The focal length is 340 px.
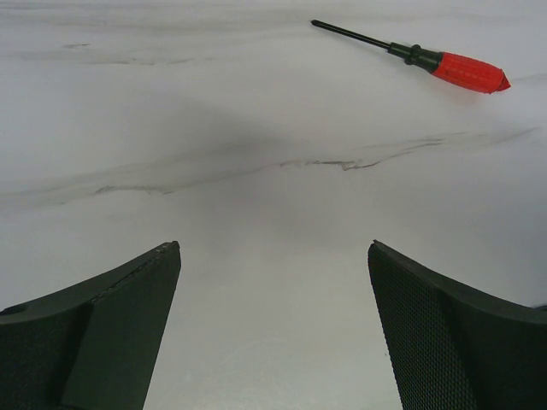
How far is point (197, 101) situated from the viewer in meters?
0.245

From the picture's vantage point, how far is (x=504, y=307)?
0.076m

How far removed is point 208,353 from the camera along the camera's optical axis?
0.716ft

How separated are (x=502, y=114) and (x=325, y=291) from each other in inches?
8.85

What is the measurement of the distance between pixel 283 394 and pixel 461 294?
6.91 inches

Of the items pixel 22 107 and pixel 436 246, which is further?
pixel 436 246

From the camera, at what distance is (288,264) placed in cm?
23.7

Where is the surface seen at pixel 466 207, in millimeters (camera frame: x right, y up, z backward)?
(157, -1, -270)

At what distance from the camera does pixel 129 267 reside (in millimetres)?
110

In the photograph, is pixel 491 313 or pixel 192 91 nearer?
pixel 491 313

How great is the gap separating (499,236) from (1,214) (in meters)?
0.365

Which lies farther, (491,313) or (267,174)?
(267,174)

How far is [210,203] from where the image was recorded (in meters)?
0.235

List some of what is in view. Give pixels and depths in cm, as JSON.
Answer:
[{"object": "red-handled screwdriver", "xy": [452, 70], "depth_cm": 27.4}]

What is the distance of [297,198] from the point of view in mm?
246

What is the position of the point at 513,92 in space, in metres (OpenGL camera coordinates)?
(0.217, 0.103, -0.300)

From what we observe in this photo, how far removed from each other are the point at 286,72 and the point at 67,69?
15.8 centimetres

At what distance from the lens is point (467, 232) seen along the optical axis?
26.7 cm
